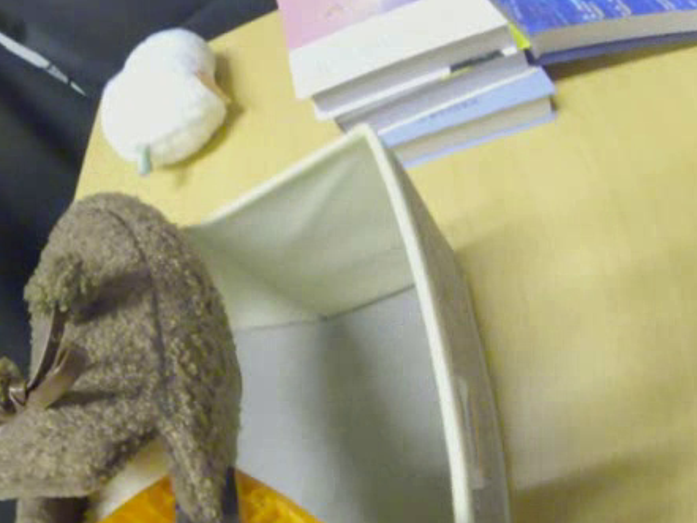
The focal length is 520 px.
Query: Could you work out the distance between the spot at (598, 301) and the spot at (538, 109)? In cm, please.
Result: 16.0 cm
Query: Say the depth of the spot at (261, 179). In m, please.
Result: 0.456 m
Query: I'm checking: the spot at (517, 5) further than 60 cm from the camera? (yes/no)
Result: no
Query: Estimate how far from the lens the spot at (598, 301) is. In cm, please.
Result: 30.5 cm
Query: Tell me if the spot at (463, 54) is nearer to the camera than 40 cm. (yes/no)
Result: yes
